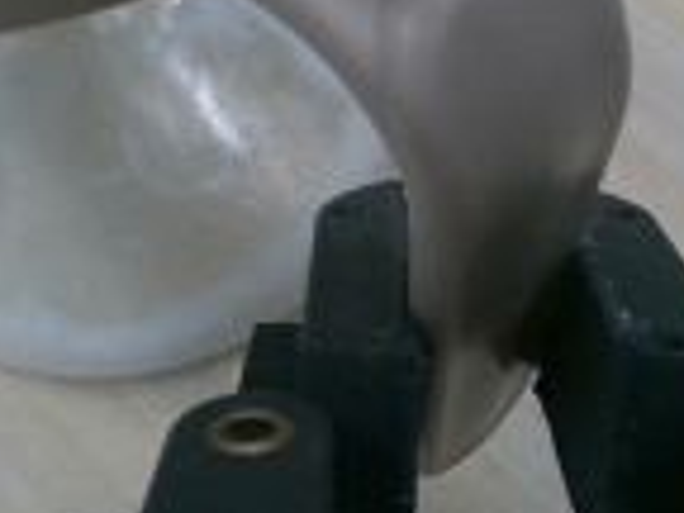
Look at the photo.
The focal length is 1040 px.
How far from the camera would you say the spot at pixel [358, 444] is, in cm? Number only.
7.5

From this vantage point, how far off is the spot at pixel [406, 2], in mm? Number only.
67

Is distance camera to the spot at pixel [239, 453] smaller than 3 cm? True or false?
false

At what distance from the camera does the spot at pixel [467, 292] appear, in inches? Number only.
3.3

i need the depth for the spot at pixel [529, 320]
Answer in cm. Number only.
9.2

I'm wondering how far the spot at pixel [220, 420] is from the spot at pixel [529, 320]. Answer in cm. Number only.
3.2

